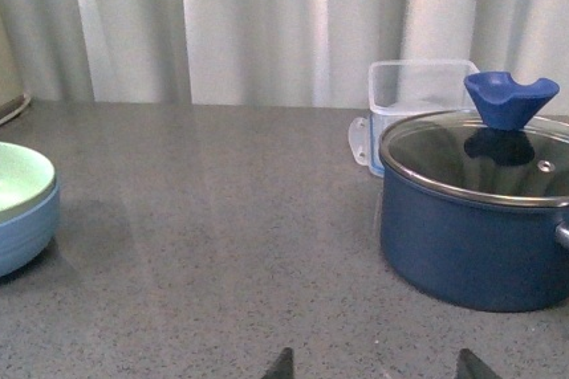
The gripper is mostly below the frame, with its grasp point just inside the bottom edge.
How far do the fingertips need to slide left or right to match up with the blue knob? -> right: 11.0 cm
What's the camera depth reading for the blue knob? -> 34.1 cm
